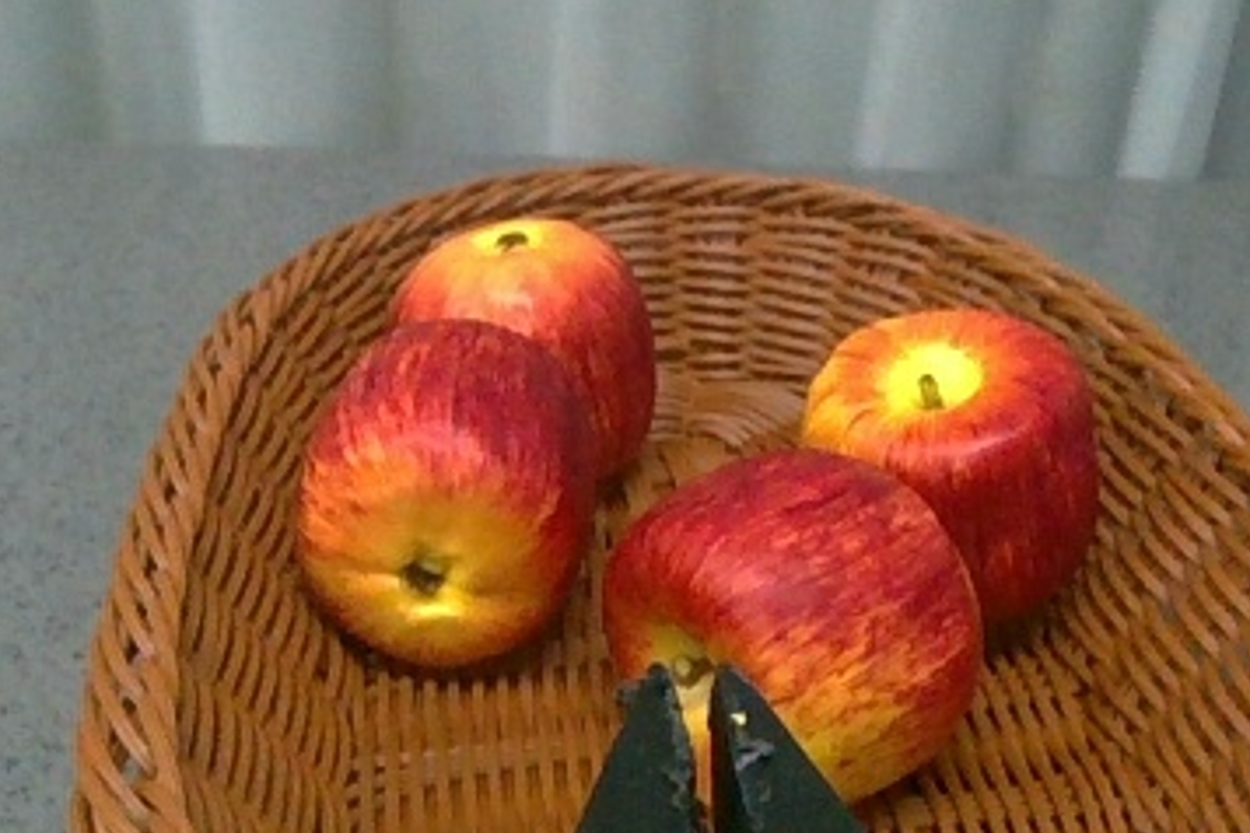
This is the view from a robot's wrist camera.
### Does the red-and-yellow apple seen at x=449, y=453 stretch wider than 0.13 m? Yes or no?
No.

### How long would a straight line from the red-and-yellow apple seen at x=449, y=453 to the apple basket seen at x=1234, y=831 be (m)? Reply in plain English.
The real-world distance between the red-and-yellow apple seen at x=449, y=453 and the apple basket seen at x=1234, y=831 is approximately 0.163 m.

